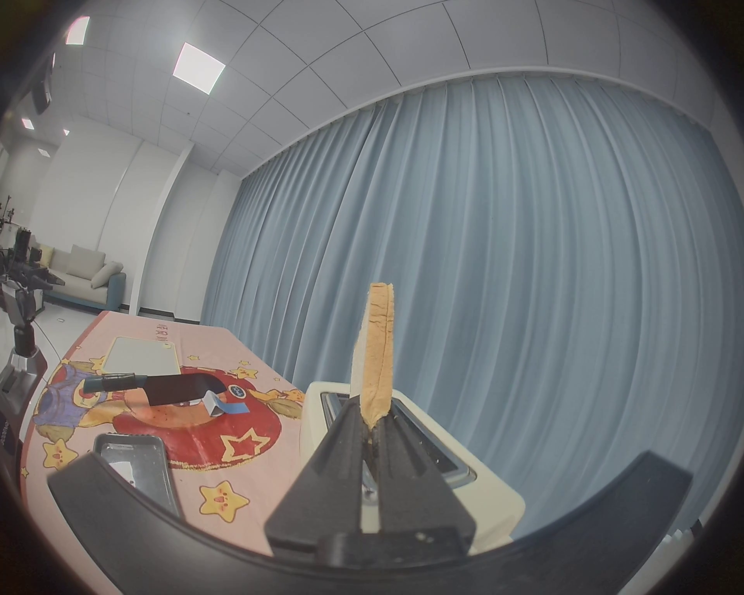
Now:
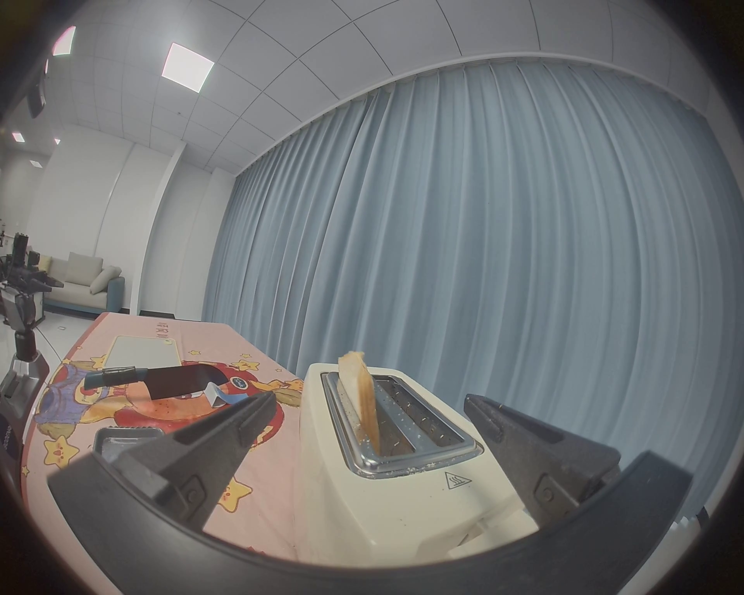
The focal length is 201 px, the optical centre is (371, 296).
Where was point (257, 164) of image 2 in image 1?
[263, 168]
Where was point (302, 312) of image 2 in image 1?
[301, 319]
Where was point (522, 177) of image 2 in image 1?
[525, 193]
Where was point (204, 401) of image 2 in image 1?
[202, 409]
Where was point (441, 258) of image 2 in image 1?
[443, 272]
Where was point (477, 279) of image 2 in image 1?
[478, 294]
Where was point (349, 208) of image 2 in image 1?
[353, 217]
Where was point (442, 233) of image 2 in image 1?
[444, 246]
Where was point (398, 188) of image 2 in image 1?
[402, 199]
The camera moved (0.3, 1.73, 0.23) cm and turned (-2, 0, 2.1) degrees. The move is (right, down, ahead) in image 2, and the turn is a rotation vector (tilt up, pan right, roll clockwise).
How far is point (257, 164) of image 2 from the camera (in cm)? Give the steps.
Same point in image 1: (263, 168)
Lens distortion: too large to triangulate
Depth ≈ 251.6 cm
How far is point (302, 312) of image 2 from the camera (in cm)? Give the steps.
Same point in image 1: (301, 319)
Lens distortion: small
Without the rotation = (301, 319) rotated by (2, 0, -2.1) degrees = (302, 314)
Shift in y = 314 − 312 = 2 px, too small to triangulate
Depth ≈ 125.8 cm
